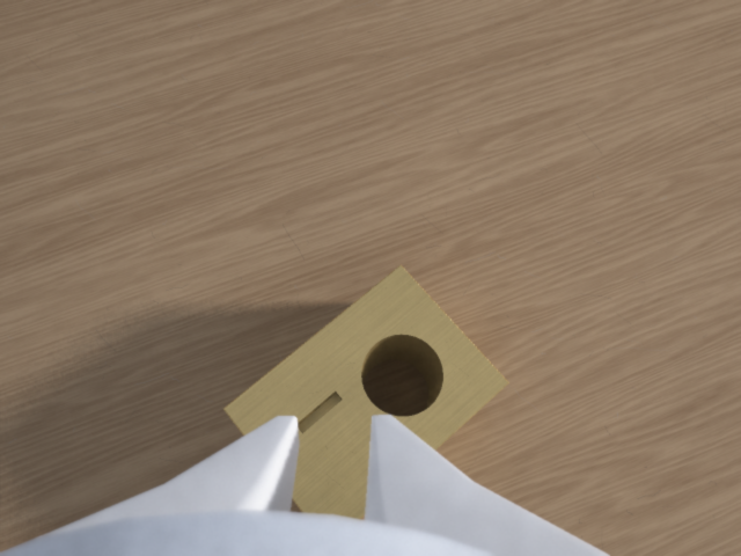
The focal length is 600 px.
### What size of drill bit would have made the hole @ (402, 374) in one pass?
3.2 cm

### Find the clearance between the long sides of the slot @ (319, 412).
0.4 cm

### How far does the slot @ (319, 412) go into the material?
0.7 cm

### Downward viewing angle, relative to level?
71°

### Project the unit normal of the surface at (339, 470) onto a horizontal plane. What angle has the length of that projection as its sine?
0°

